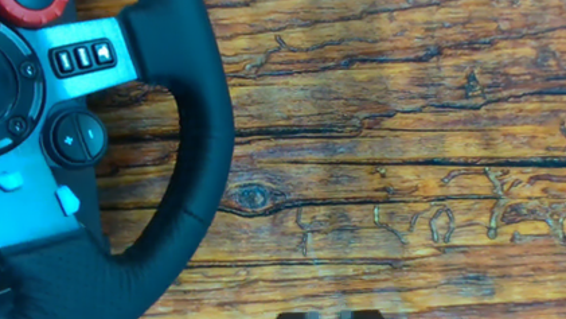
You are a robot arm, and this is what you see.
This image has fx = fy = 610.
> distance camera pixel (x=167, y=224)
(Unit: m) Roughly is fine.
0.33 m
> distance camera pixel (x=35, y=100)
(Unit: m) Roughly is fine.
0.31 m
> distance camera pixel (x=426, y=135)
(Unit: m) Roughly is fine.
0.43 m
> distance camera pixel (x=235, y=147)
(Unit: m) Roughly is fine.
0.45 m
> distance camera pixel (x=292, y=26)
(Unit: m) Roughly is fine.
0.44 m
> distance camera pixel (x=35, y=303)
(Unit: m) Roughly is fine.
0.29 m
